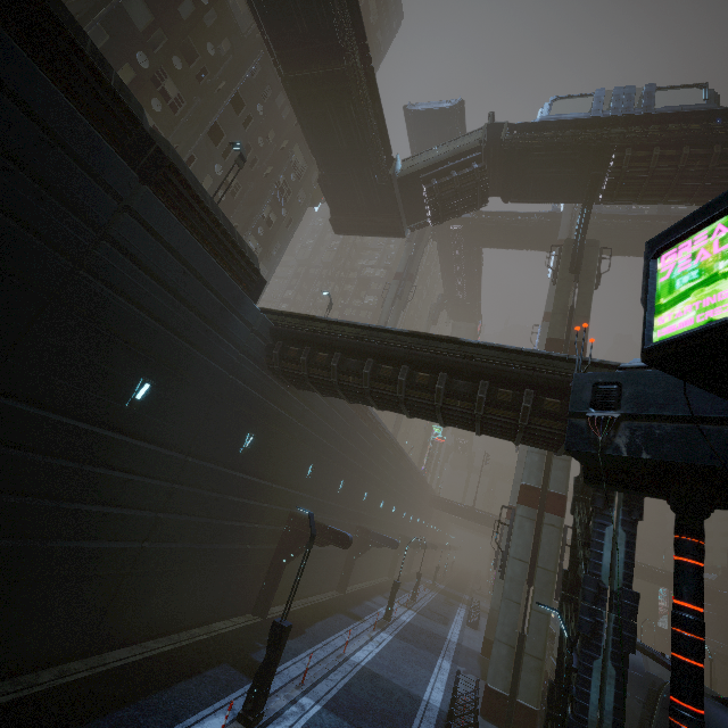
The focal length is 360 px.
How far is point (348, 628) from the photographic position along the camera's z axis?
20.8 metres

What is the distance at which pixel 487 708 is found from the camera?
621 inches

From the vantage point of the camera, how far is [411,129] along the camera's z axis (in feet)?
120

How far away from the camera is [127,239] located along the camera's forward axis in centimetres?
928

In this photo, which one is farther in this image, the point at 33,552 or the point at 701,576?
the point at 33,552

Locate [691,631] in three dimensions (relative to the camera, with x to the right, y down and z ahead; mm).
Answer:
(3467, 2840, 3859)

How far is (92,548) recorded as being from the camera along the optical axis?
993 cm

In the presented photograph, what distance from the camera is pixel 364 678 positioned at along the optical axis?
15.4 meters

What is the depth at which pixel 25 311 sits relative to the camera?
784 cm

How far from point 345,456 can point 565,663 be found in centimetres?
1682

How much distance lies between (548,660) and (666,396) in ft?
91.0

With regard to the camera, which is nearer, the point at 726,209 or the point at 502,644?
the point at 726,209

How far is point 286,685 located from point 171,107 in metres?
28.9

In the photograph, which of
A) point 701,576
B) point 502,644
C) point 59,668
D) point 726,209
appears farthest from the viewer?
point 502,644

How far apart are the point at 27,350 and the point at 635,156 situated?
2805 cm

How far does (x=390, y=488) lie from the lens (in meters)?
37.5

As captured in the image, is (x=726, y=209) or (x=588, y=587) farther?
(x=588, y=587)

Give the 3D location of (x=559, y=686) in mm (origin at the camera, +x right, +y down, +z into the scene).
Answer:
(5535, 9150, 10328)

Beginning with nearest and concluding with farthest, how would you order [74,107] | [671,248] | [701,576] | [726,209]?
[726,209] → [671,248] → [701,576] → [74,107]

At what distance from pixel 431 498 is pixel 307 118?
56.9 meters

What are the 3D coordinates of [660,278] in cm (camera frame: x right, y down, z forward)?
(240, -70, 295)

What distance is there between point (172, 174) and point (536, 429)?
13.3 m

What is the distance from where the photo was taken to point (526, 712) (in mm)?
15375
